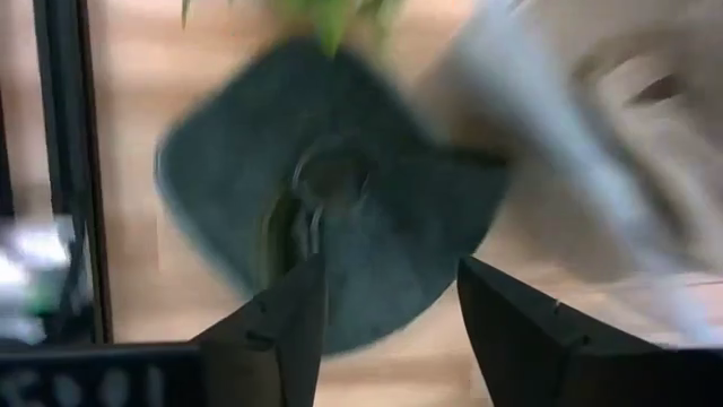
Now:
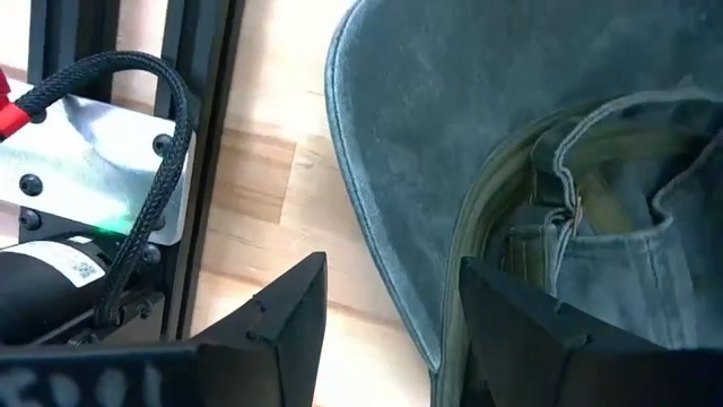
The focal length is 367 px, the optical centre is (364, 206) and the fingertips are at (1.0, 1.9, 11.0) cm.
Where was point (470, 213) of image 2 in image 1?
[260, 227]
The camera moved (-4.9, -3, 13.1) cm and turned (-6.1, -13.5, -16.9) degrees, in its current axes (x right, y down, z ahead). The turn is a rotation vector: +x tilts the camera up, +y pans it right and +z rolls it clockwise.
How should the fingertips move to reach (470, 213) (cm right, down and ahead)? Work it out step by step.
In image 1: (260, 227)
Lens distortion: small
Without the rotation = (260, 227) rotated by (6.1, 13.5, 16.9) degrees = (352, 171)
Shift in x = 352 − 470 = -118 px
Pixels from centre = 352 − 364 = -12 px
Depth = (focal length × move right − pixels from centre × move ahead) ÷ shift = (367 × (-4.9) − (-12) × 13.1) ÷ (-118) = (-1798.3 − (-157.2)) ÷ (-118) = -1641.1 ÷ (-118) = 13.9 cm
Right of the camera = (x − centre x) × depth ÷ focal length = (470 − 364) × 13.9 ÷ 367 = 4.0 cm
Down from the camera = (y − centre y) × depth ÷ focal length = (213 − 206) × 13.9 ÷ 367 = 0.3 cm
From the fingertips = (right, down, depth) − fingertips = (4.0, 0.3, 13.9) − (1.0, 1.9, 11.0) = (3.0, -1.6, 2.9) cm
Between the fingers? no
